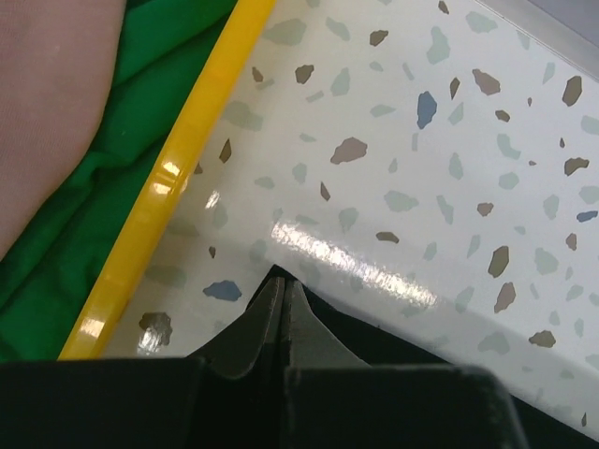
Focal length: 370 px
The distance between the lens and point (x=394, y=225) is 211mm.
The distance between the lens and point (x=216, y=231) is 194mm.
Point (x=441, y=125) sits 214mm from the camera.
